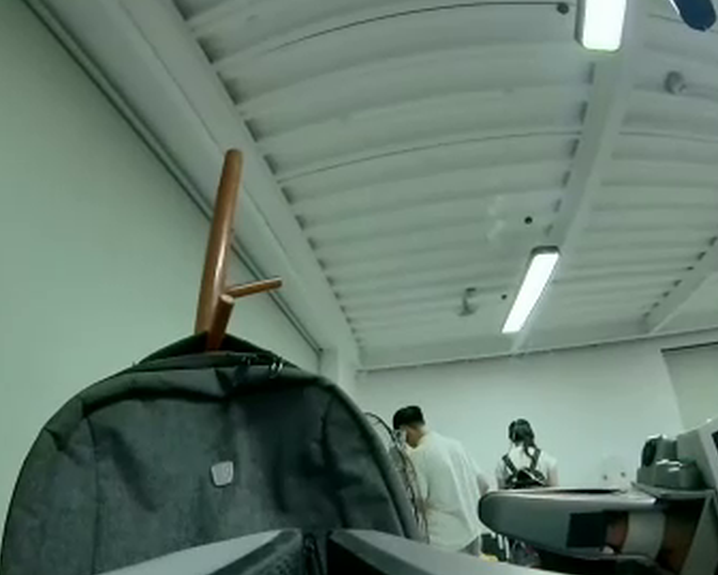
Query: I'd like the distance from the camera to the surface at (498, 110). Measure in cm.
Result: 173.2 centimetres.
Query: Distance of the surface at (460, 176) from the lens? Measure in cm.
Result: 209.3 centimetres.
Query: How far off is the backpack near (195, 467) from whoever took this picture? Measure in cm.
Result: 20.1 centimetres.
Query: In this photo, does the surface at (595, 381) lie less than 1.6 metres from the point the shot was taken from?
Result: No.
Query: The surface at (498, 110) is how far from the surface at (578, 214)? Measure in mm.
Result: 849 millimetres.
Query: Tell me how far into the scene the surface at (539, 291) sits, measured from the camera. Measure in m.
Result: 2.434 metres.
